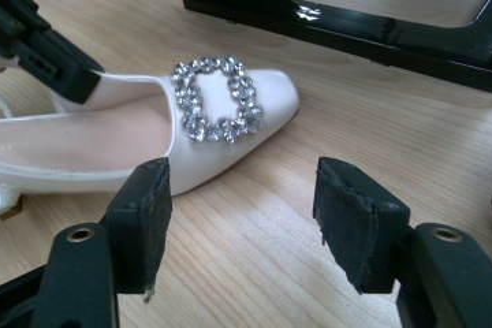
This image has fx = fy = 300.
Prompt: How wide do my fingers need to spread to hold the sparkly buckle at column 228, row 129?
Response: roughly 4.0 centimeters

Prompt: What is the depth value of the shoe at column 74, row 151?
Response: Approximately 17.8 centimeters.

